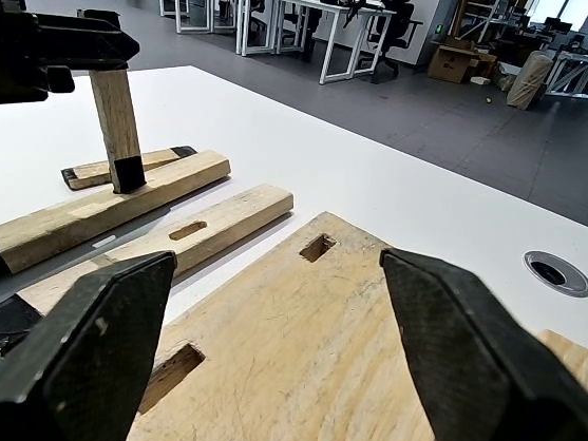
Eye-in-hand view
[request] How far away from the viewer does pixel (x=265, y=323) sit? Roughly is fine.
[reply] 182 mm
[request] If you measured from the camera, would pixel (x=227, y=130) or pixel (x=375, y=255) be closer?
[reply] Pixel (x=375, y=255)
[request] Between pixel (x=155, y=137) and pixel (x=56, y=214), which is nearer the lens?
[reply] Pixel (x=56, y=214)
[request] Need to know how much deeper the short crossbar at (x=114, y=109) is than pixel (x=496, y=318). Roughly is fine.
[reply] 181 mm
